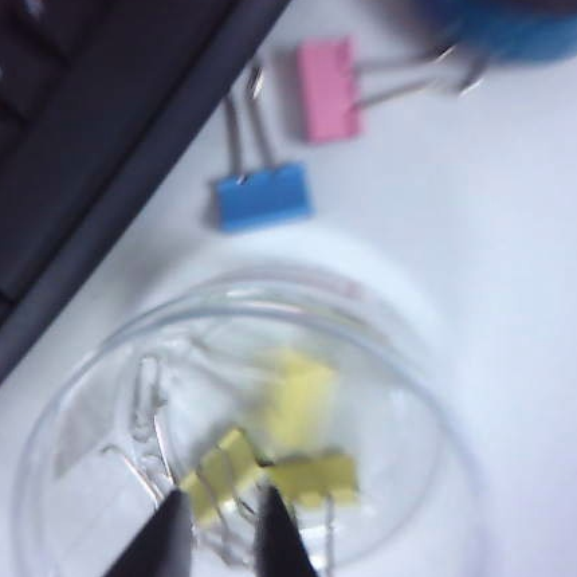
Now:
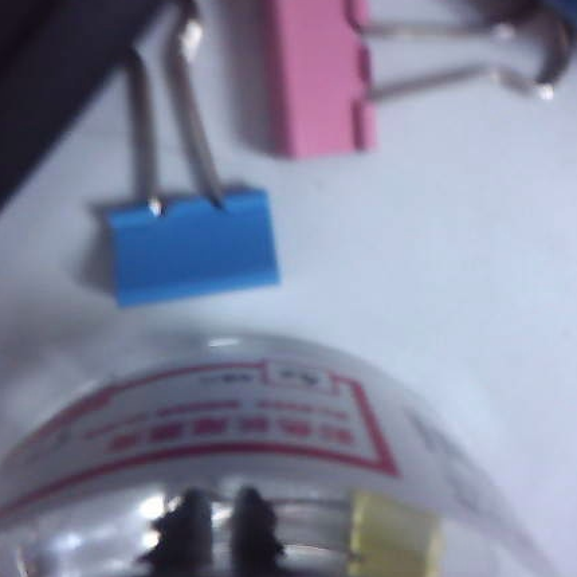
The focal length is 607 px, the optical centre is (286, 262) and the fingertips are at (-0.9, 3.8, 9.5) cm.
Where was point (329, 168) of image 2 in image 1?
[337, 149]
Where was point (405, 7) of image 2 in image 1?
[380, 51]
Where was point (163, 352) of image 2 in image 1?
[247, 258]
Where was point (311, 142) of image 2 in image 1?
[323, 133]
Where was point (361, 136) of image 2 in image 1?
[352, 127]
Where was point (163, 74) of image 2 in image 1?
[244, 106]
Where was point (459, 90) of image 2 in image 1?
[413, 95]
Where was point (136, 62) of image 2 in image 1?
[230, 101]
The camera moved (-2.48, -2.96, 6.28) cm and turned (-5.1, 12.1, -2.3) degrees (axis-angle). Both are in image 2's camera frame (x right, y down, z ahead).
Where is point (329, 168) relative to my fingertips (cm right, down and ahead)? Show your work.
Match in image 1: (337, 149)
Lens distortion: small
With the camera's turn undone = (337, 149) rotated by (5.1, -12.1, 2.3) degrees = (214, 91)
Parallax in x = 214 - 329 = -115 px
Pixels from centre = 214 - 286 = -72 px
Depth = (focal length * move right - pixels from centre * move ahead) / parallax = (607 * (-2.48) - (-72) * 6.28) / (-115) = (-1505.36 - (-452.16)) / (-115) = -1053.2 / (-115) = 9.2 cm
Right of the camera = (x - centre x) * depth / focal length = (329 - 286) * 9.2 / 607 = 0.7 cm
Down from the camera = (y - centre y) * depth / focal length = (168 - 262) * 9.2 / 607 = -1.4 cm
Offset = (right, down, depth) - fingertips = (0.7, -1.4, 9.2) - (-0.9, 3.8, 9.5) = (1.6, -5.2, -0.3) cm
Is that point where the fingertips would close? no
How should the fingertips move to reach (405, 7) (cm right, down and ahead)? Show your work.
Match in image 1: (380, 51)
Lens distortion: small
With the camera's turn undone = (380, 51) rotated by (5.1, -12.1, 2.3) degrees = (262, -7)
Parallax in x = 262 - 405 = -143 px
Pixels from centre = 262 - 286 = -24 px
Depth = (focal length * move right - pixels from centre * move ahead) / parallax = (607 * (-2.48) - (-24) * 6.28) / (-143) = (-1505.36 - (-150.72)) / (-143) = -1354.64 / (-143) = 9.5 cm
Right of the camera = (x - centre x) * depth / focal length = (405 - 286) * 9.5 / 607 = 1.9 cm
Down from the camera = (y - centre y) * depth / focal length = (7 - 262) * 9.5 / 607 = -4.0 cm
Offset = (right, down, depth) - fingertips = (1.9, -4.0, 9.5) - (-0.9, 3.8, 9.5) = (2.8, -7.8, 0.0) cm
Is that point where the fingertips would close? no
